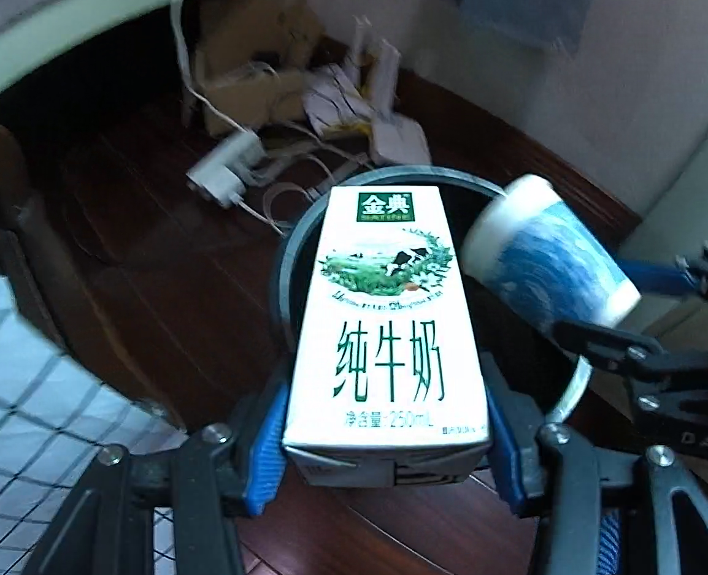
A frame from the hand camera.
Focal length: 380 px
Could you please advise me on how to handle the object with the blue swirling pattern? Please hold it with a light grip, as squeezing too hard could crush it.
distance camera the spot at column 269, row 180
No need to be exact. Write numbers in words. Sixty centimetres
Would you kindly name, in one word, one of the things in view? Carton
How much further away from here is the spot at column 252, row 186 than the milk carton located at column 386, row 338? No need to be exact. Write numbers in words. Forty-eight centimetres
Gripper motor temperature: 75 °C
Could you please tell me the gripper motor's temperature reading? The gripper motor's temperature reading is 75 °C.
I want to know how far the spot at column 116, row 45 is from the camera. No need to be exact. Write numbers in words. Fifty-seven centimetres
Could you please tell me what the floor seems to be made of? The floor seems to be made of dark reddish-brown wood.
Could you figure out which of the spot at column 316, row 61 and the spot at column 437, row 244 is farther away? The spot at column 316, row 61
